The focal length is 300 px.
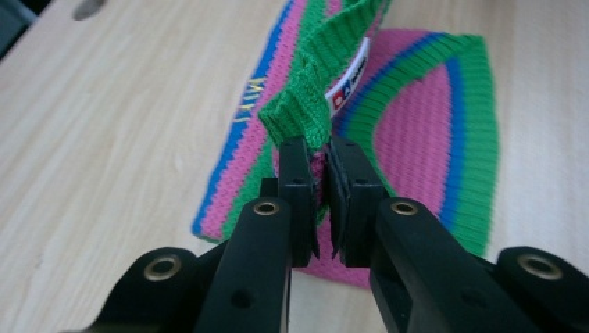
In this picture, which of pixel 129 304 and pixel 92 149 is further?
pixel 92 149

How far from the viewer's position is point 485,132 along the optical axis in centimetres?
16.3

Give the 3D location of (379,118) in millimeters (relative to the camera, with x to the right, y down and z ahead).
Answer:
(52, -29, 181)

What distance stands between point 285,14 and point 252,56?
4.7 centimetres

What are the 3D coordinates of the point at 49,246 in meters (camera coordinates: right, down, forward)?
(-0.172, 0.057, 0.210)

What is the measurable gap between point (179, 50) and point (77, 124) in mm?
112

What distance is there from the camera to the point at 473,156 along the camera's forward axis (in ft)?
0.522

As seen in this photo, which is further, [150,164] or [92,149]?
[92,149]

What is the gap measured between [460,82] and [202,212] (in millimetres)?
176

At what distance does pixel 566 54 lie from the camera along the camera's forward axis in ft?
0.565

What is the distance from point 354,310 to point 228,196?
0.309ft

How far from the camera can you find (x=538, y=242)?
0.135 meters

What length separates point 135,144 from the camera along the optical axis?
0.233 m

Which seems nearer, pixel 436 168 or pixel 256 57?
pixel 436 168

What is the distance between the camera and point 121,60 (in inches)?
11.45

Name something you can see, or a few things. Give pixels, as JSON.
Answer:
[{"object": "white label", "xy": [350, 82]}]

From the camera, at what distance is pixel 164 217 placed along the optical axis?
7.69 inches

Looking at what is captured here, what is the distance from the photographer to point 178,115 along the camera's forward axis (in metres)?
0.235
